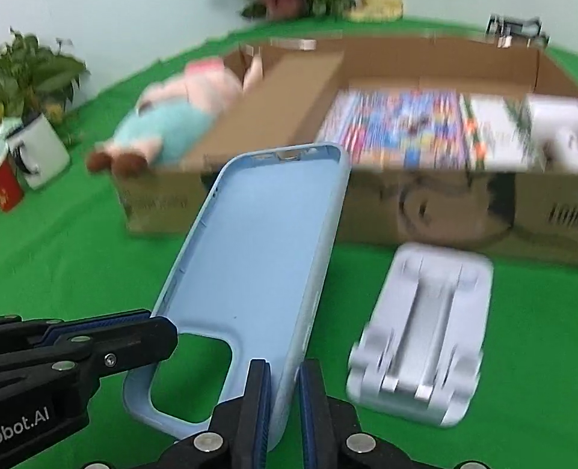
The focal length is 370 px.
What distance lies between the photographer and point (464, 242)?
24.5cm

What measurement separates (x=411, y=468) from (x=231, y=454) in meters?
0.041

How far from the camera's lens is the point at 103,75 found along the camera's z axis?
1.086 m

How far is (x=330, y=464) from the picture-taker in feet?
0.221

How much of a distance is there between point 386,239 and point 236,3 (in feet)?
4.369

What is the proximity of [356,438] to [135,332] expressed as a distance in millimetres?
102

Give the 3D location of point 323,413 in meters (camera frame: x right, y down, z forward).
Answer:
(0.009, 0.046, 0.085)

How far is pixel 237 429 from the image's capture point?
0.081 metres

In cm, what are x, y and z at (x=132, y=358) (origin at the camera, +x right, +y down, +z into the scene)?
(-6.3, 4.9, 12.9)

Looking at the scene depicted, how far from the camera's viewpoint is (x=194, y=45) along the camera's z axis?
121.7cm

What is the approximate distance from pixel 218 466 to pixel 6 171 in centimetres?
78.0

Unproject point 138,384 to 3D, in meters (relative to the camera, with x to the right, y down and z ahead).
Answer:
(-0.071, 0.069, 0.149)

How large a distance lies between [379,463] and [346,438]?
0.013 metres

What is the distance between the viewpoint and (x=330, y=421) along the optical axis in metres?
0.082

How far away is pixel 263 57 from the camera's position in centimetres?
52.2

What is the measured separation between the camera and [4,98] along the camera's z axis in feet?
2.428

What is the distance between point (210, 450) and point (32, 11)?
135.1 centimetres

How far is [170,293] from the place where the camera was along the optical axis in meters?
0.182
